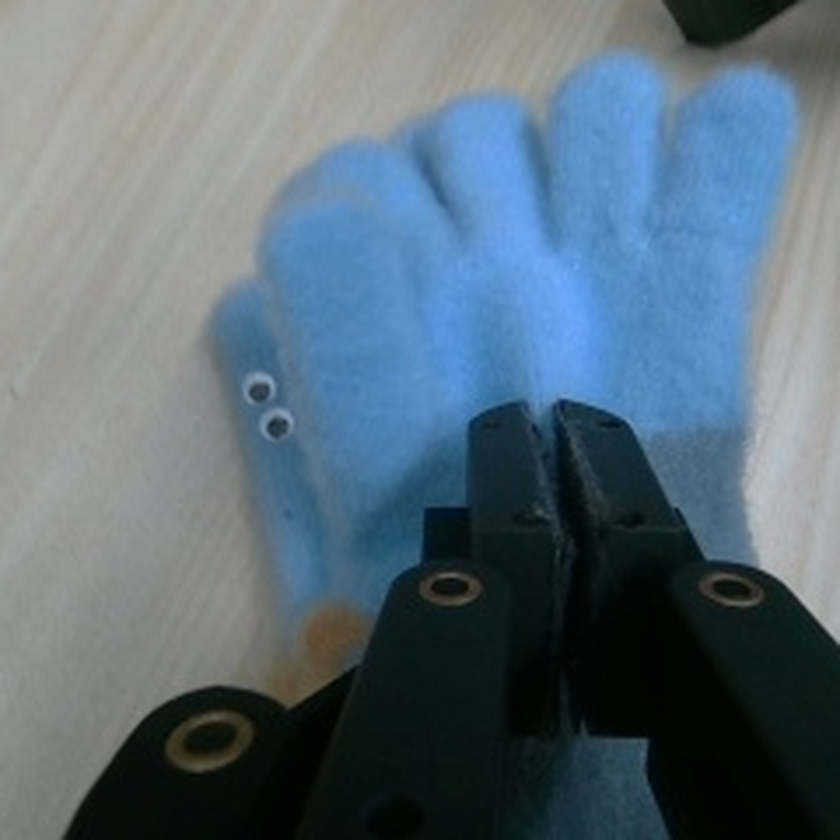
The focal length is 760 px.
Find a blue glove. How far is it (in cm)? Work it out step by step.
Position in the image: (509, 260)
Edges: (226, 375), (749, 297)
Size in pixels = √((749 − 226)² + (375 − 297)²) = 529 px
Real size ≈ 9.2 cm
Depth = focal length × real size ÷ size in pixels = 760 × 9.2 ÷ 529 = 13.2 cm
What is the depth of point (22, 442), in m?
0.12
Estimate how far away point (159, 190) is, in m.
0.14
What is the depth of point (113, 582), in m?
0.12
